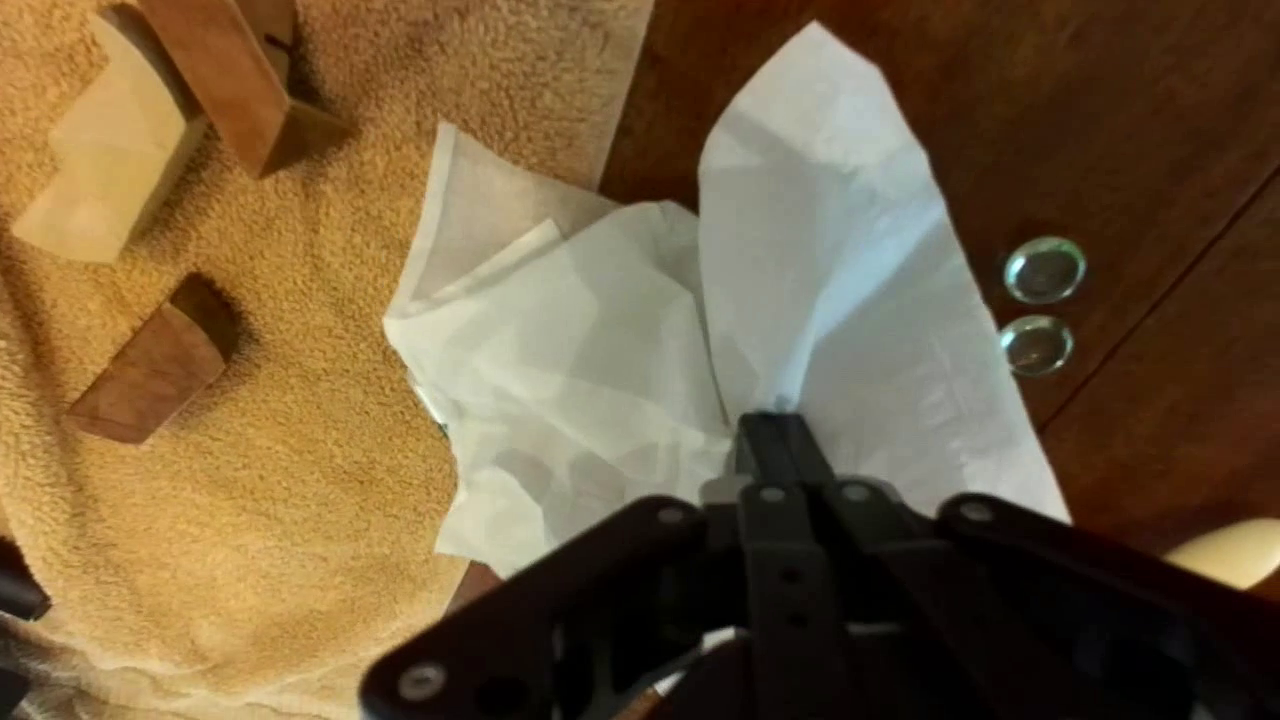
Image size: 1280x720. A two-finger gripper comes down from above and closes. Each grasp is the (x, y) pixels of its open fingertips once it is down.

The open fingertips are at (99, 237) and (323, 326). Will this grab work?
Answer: No

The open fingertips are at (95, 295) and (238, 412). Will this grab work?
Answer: Yes

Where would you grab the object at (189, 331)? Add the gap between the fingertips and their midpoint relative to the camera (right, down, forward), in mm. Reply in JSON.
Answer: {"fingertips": [[107, 304], [241, 396]], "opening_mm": 46, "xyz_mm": [-147, -4, 231]}

